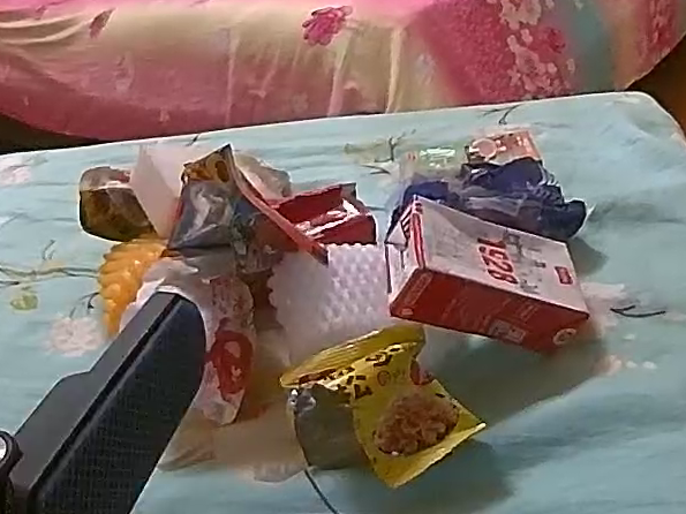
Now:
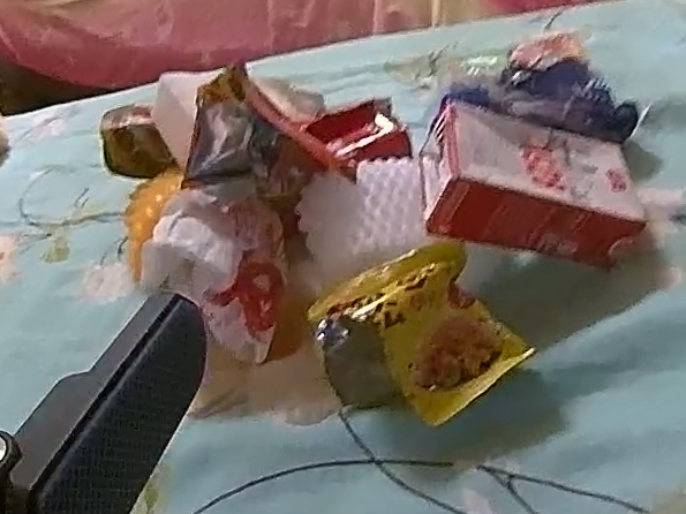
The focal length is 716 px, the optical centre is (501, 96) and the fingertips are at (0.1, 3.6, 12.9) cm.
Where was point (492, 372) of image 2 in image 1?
[447, 442]
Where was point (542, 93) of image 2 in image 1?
[497, 190]
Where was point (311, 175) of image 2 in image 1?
[283, 254]
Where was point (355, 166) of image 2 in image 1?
[325, 248]
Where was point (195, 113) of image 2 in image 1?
[179, 188]
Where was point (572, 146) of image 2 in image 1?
[524, 242]
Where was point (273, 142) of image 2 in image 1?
[252, 221]
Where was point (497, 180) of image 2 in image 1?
[457, 271]
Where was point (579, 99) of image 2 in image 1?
[531, 197]
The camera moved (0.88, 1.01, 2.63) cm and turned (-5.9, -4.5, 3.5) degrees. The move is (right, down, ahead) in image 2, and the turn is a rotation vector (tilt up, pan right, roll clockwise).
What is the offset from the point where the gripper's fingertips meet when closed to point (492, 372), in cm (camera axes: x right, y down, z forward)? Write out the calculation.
Same point in image 1: (447, 442)
Lens distortion: too large to triangulate
Depth ≈ 22.2 cm
Right of the camera ≈ -0.3 cm
Down from the camera ≈ 9.0 cm
Offset = (right, down, depth) - fingertips = (-0.3, 9.0, 22.2) - (0.1, 3.6, 12.9) = (-0.4, 5.4, 9.3) cm
Between the fingers? no
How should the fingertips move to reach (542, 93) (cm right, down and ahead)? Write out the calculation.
Same point in image 1: (497, 190)
Lens distortion: small
With the camera's turn undone = (497, 190) rotated by (5.9, 4.5, -3.5) degrees = (557, 114)
Parallax in y = 114 - 93 = 21 px
Pixels from centre = 114 - 96 = 18 px
Depth = (focal length × move down - pixels from centre × move ahead) / parallax = (716 × 1.01 - 18 × 2.63) / 21 = (723.16 - 47.34) / 21 = 675.82 / 21 = 32.2 cm
Right of the camera = (x - centre x) × depth / focal length = (542 - 501) × 32.2 / 716 = 1.8 cm
Down from the camera = (y - centre y) × depth / focal length = (93 - 96) × 32.2 / 716 = -0.1 cm
Offset = (right, down, depth) - fingertips = (1.8, -0.1, 32.2) - (0.1, 3.6, 12.9) = (1.7, -3.7, 19.3) cm
Between the fingers? no
